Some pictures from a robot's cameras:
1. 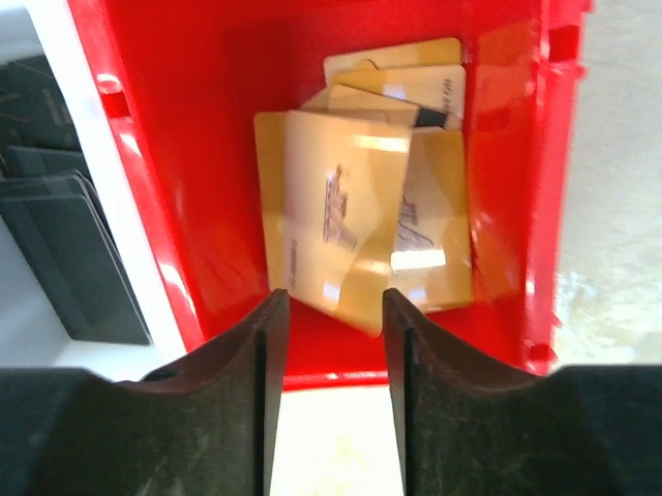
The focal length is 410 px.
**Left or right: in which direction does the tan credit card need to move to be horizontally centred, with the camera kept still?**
Left.

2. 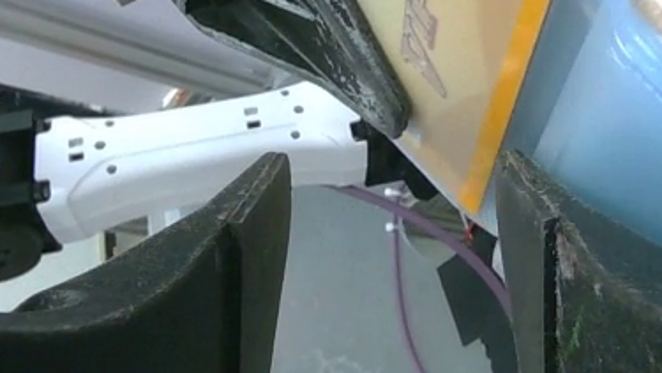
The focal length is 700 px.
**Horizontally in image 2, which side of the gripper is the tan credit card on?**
Right.

